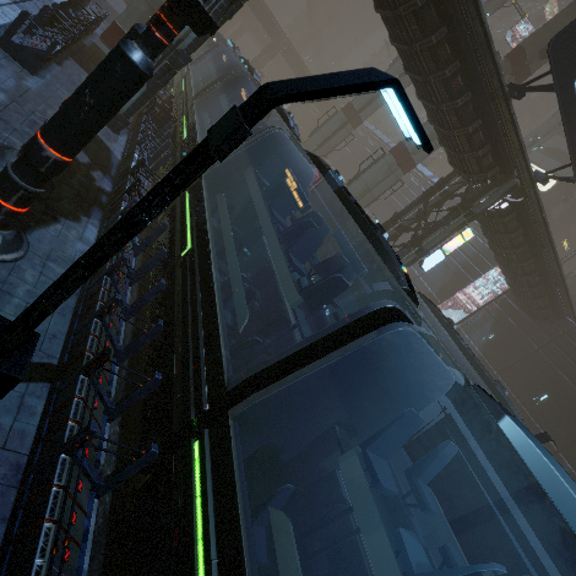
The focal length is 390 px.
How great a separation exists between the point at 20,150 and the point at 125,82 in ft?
13.4

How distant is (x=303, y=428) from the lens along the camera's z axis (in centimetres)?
571

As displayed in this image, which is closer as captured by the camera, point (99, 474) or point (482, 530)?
point (99, 474)

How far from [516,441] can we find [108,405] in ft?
18.1

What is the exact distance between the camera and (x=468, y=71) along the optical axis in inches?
585

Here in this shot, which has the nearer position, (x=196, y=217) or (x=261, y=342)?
(x=261, y=342)

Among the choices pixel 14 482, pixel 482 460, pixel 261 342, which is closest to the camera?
pixel 14 482

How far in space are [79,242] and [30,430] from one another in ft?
15.0

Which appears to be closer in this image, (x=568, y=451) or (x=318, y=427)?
(x=318, y=427)

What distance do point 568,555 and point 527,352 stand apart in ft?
39.1

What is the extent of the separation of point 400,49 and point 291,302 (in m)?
14.4

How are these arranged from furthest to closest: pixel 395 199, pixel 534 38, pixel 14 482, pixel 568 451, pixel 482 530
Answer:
pixel 395 199 > pixel 534 38 > pixel 568 451 > pixel 482 530 > pixel 14 482

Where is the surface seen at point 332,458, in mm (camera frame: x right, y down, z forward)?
(770, 2886, 6470)

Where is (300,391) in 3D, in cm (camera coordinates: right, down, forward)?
(19, 139, 517)

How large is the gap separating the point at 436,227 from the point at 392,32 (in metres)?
8.80

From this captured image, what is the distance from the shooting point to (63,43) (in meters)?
13.6

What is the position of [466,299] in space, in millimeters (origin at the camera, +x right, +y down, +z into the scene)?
(14833, 1016, 31678)

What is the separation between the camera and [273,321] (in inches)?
345

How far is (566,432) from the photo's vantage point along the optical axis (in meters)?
22.4

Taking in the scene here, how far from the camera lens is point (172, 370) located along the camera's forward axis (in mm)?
6911

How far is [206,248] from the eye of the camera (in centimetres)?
880

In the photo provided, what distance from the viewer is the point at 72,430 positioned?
4.91 meters

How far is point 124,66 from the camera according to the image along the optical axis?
5674mm
